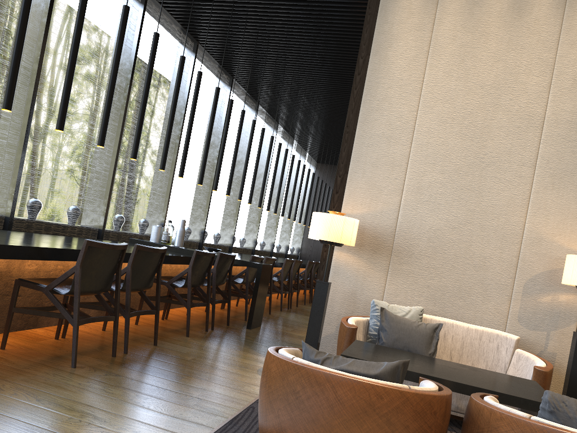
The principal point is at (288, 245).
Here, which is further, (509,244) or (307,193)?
(307,193)

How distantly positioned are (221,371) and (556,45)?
3.59m

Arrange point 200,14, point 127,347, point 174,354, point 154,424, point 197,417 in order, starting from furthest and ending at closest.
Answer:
point 200,14
point 174,354
point 127,347
point 197,417
point 154,424

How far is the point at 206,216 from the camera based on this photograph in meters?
9.37

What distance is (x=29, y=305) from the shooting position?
12.7 feet

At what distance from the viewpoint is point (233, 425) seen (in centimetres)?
272

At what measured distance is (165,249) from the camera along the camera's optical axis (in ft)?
13.4

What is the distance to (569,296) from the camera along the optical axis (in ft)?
12.3

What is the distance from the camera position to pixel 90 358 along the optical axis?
346 centimetres

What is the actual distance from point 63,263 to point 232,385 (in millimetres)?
1846

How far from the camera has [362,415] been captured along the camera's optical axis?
5.74 feet

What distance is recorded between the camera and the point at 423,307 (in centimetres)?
403

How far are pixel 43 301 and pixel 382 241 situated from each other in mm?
2804

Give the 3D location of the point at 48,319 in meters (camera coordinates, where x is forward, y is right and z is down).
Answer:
(4.11, -1.98, 0.61)

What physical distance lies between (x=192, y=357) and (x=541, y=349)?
270 cm

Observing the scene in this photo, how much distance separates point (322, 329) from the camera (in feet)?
13.0

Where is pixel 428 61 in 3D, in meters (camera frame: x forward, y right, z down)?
(4.12, 1.16, -1.52)

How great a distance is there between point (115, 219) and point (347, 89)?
4.63m

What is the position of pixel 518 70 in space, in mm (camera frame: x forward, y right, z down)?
(3932, 1810, -1381)

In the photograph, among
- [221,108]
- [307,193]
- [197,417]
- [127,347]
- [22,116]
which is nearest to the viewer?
[197,417]

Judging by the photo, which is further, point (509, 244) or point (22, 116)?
point (22, 116)

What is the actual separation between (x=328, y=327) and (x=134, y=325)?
1.90 m

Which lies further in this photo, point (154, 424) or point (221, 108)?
point (221, 108)
